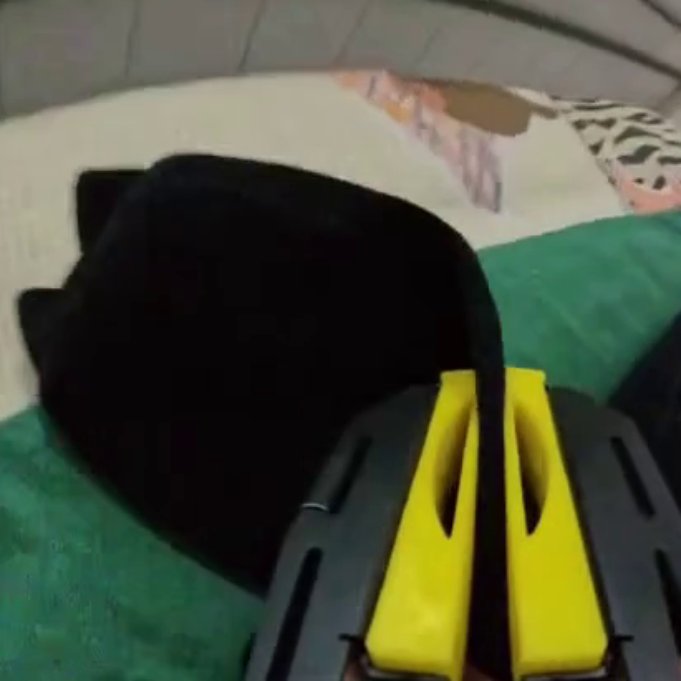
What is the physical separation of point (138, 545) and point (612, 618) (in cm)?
23.5

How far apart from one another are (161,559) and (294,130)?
358 millimetres

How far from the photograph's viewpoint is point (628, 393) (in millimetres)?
353

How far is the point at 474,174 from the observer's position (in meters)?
0.481

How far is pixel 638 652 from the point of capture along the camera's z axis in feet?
0.156

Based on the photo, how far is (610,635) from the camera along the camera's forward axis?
52mm

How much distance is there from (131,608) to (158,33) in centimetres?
91.1

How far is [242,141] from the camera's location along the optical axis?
39.2cm

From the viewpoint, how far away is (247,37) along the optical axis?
86.6 centimetres

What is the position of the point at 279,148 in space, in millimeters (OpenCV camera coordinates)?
(-60, -165, 401)

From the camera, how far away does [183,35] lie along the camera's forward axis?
791 mm

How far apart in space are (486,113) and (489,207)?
183 millimetres

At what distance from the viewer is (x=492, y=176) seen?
19.42 inches

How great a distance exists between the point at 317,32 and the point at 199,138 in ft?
2.447

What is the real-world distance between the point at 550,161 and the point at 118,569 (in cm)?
63.0

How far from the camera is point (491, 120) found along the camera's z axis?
21.73 inches

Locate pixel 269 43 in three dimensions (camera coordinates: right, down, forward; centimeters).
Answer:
(-18.9, -61.5, 90.5)

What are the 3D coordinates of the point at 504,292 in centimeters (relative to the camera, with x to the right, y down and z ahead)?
(14.4, -4.5, 40.0)
